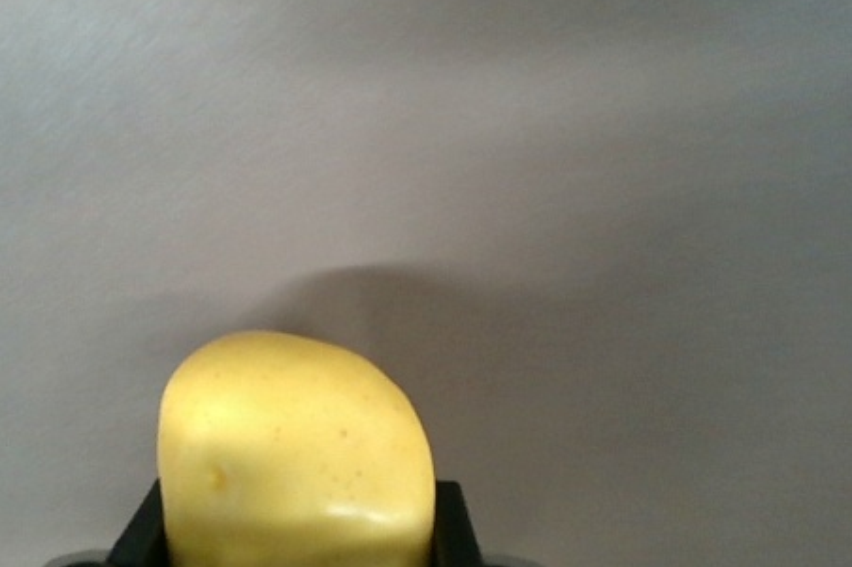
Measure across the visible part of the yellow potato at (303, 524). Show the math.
Actual span ≈ 4.8 cm
Opposite edges: (166, 524), (430, 524)
Apparent span = 430 − 166 = 264 px
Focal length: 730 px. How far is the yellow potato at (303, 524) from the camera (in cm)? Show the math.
Distance from the camera = focal length × actual span ÷ apparent span = 730 × 4.8 ÷ 264 = 13.3 cm
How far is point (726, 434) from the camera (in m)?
0.171
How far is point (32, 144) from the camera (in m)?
0.165
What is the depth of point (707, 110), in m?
0.146
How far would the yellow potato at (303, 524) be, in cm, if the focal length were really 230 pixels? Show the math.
Distance from the camera = focal length × actual span ÷ apparent span = 230 × 4.8 ÷ 264 = 4.2 cm
